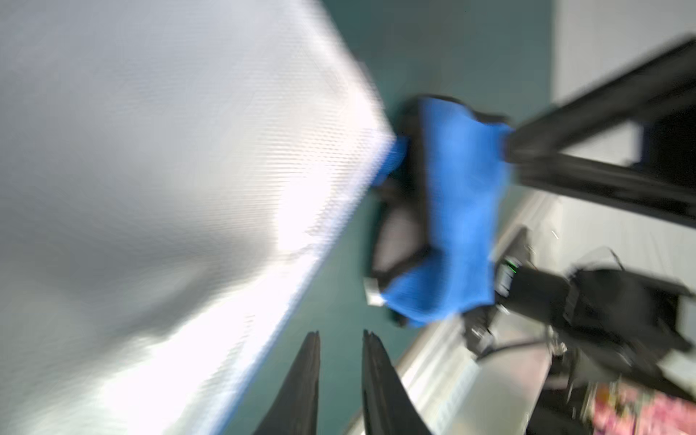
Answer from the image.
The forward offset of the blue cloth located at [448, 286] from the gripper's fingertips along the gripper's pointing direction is 6.7cm.
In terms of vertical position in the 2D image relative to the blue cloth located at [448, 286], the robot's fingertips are further down.
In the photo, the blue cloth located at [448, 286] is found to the right of the gripper.
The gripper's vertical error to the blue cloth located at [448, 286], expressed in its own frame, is 3.1cm down.
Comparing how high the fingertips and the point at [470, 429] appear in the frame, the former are higher.
